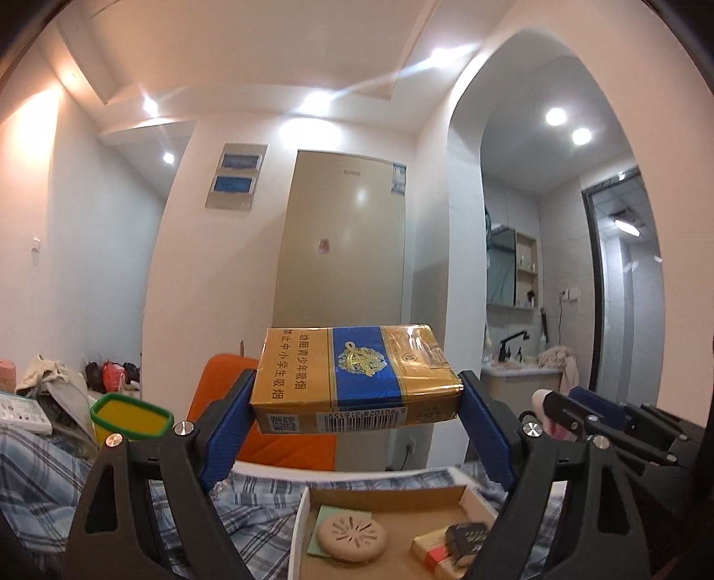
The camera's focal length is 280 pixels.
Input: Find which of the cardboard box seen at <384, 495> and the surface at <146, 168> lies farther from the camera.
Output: the surface at <146, 168>
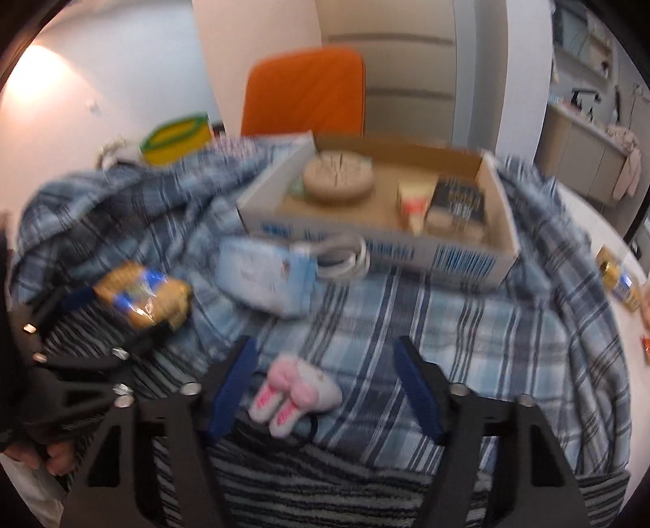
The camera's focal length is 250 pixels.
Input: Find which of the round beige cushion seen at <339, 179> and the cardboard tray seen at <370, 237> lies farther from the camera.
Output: the round beige cushion
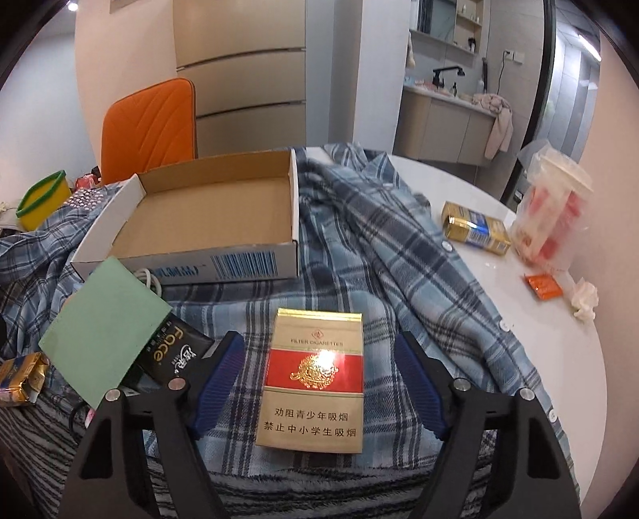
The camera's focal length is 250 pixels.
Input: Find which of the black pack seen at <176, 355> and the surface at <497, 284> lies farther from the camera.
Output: the surface at <497, 284>
